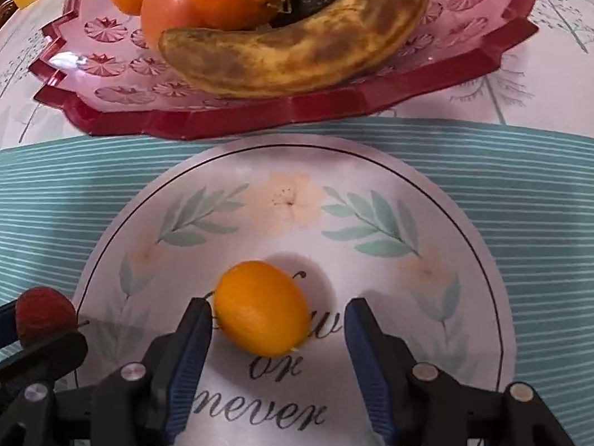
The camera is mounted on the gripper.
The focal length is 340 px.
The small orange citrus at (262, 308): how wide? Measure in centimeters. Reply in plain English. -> A grasp on the small orange citrus at (262, 308) requires a jaw opening of about 3.7 cm.
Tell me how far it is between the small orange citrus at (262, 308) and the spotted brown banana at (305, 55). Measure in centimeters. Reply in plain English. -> The 3D distance between the small orange citrus at (262, 308) and the spotted brown banana at (305, 55) comes to 9.6 cm.
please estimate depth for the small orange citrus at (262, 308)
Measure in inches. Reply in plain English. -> The estimated depth of the small orange citrus at (262, 308) from the camera is 4.3 in.
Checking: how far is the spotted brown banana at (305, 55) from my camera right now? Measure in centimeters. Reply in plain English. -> Seen from the camera, the spotted brown banana at (305, 55) lies at a depth of 12.4 cm.
